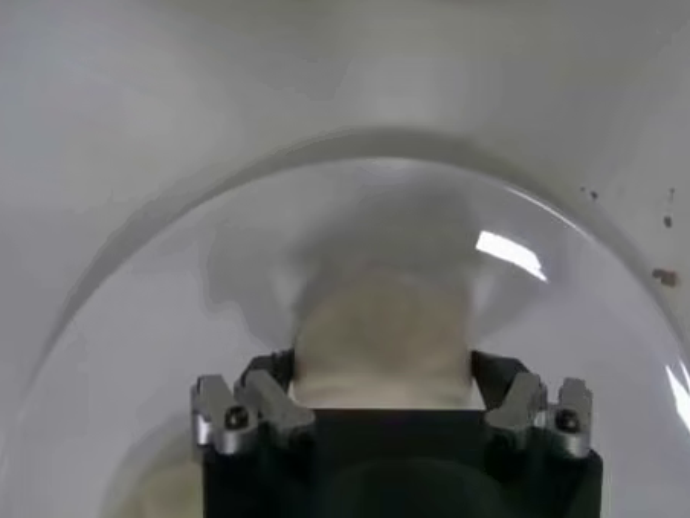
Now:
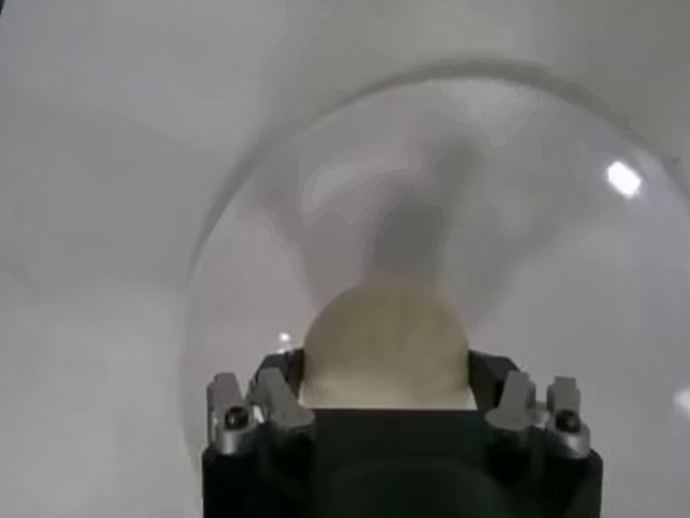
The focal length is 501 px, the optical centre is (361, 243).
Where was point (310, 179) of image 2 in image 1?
[148, 320]
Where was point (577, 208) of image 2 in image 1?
[487, 282]
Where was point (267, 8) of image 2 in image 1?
[67, 123]
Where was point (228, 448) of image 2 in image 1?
on the gripper
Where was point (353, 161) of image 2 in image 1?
[198, 286]
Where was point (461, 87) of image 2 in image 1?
[314, 171]
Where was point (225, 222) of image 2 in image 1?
[44, 399]
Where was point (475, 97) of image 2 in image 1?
[333, 178]
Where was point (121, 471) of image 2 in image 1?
out of view
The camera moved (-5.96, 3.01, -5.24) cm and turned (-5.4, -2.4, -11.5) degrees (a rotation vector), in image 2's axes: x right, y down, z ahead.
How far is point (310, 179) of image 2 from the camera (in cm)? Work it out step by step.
In image 1: (148, 320)
Lens distortion: small
Without the rotation = (148, 320) rotated by (5.4, 2.4, 11.5) degrees = (167, 231)
Shift in x = 167 - 310 = -143 px
Pixels from centre = 167 - 361 = -194 px
Depth = (focal length · move right - pixels from centre · move ahead) / shift = (501 · (-5.96) - (-194) · (-5.24)) / (-143) = (-2985.96 - 1016.56) / (-143) = -4002.52 / (-143) = 28.0 cm
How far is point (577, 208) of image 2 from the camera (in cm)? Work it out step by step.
In image 1: (487, 282)
Lens distortion: small
Without the rotation = (487, 282) rotated by (5.4, 2.4, 11.5) degrees = (503, 262)
Shift in x = 503 - 577 = -74 px
Pixels from centre = 503 - 361 = 142 px
Depth = (focal length · move right - pixels from centre · move ahead) / shift = (501 · (-5.96) - 142 · (-5.24)) / (-74) = (-2985.96 - (-744.08)) / (-74) = -2241.88 / (-74) = 30.3 cm
